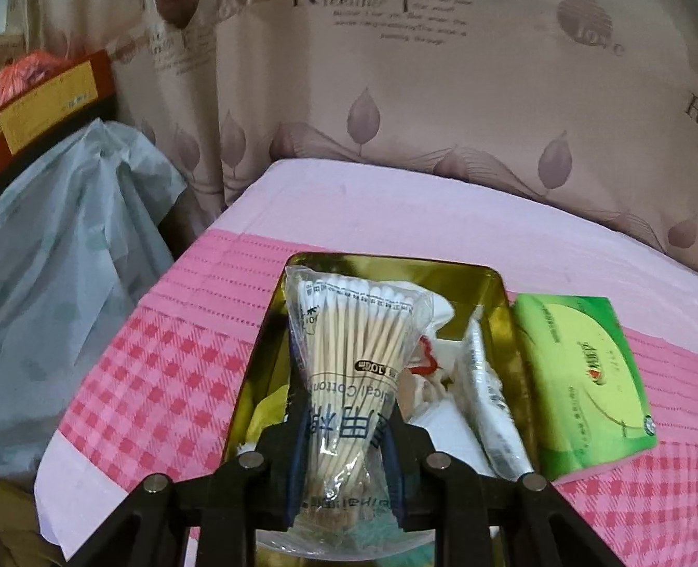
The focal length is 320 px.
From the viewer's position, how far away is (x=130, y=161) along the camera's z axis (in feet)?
1.83

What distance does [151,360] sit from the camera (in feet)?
0.79

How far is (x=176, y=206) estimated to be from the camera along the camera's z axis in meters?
0.70

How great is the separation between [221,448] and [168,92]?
1.629 feet

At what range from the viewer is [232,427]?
0.16 metres

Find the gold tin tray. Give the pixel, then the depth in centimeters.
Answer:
[500,286], 22.9 centimeters

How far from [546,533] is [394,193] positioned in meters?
0.41

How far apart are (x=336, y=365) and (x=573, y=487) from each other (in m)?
0.21

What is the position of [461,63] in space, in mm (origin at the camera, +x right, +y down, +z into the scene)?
(147, -293, 327)

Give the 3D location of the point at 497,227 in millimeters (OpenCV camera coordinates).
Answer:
(184, -73, 364)

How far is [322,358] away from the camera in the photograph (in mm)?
115

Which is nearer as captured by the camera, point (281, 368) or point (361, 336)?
point (361, 336)

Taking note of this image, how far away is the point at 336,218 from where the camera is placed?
375mm

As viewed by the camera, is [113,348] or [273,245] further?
[273,245]

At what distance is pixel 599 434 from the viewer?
0.413 ft

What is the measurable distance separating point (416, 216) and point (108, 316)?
62.7cm

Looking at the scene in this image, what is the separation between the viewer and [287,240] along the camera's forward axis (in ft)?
1.14

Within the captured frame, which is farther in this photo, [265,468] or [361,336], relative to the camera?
[361,336]
